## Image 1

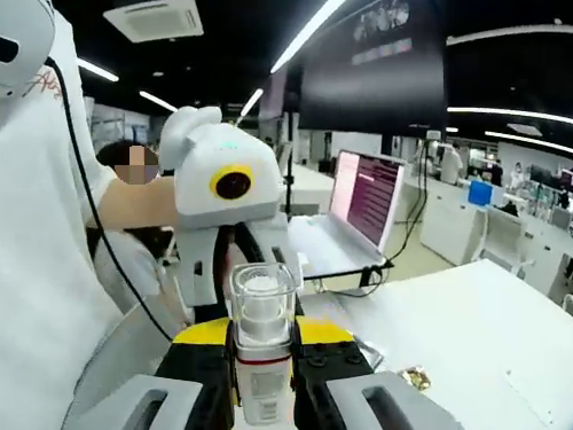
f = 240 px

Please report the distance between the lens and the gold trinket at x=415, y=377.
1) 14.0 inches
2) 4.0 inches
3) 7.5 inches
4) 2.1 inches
1
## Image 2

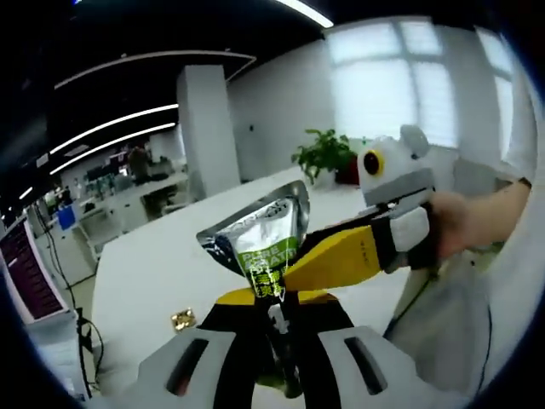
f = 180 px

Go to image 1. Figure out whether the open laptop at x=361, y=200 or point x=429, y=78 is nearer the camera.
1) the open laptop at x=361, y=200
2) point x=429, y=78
2
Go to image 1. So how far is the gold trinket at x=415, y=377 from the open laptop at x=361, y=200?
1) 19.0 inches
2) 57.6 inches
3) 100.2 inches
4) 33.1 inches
1
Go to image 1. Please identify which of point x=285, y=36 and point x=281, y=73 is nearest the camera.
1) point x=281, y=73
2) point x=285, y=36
1
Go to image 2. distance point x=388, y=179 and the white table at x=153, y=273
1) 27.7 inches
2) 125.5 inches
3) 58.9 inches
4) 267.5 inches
1
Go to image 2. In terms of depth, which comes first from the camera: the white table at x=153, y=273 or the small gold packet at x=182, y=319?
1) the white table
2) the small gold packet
2
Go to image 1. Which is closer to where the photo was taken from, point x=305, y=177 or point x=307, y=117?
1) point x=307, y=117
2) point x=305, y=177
1
